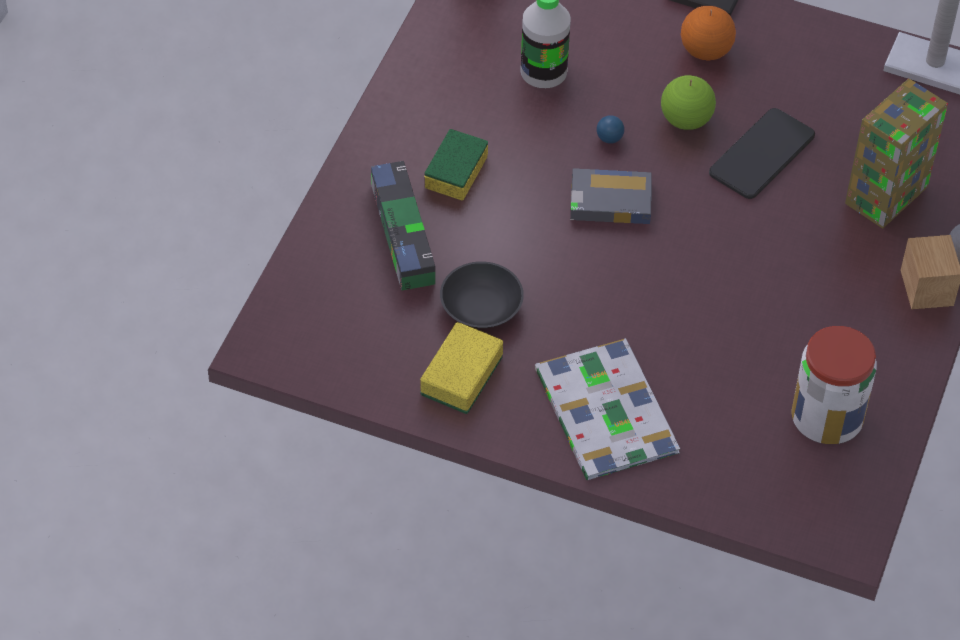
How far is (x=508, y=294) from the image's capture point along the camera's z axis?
3.184 metres

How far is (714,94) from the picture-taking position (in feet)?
10.986

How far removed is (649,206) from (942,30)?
1.579 feet

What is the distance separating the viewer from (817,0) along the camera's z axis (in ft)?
15.538

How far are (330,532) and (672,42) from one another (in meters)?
1.029

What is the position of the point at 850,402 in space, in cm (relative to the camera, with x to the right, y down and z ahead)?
(44.2, 9.8, 298.8)

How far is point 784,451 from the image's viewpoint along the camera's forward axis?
10.021 ft

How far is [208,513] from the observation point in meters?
4.016

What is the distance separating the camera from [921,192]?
3307 millimetres

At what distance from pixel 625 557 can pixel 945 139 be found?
37.63 inches

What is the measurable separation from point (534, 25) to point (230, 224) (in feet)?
3.897

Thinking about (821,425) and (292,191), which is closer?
(821,425)

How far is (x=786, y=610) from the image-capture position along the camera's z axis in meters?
3.924

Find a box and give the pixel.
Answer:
(403, 225)

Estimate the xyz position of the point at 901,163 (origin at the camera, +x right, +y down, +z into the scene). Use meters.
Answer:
(0.535, -0.199, 3.178)

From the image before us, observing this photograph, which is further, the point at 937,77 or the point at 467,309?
the point at 937,77

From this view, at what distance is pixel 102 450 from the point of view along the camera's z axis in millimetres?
4086

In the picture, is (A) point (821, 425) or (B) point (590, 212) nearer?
(A) point (821, 425)

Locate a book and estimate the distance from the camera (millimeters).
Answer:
(606, 409), 3076 millimeters
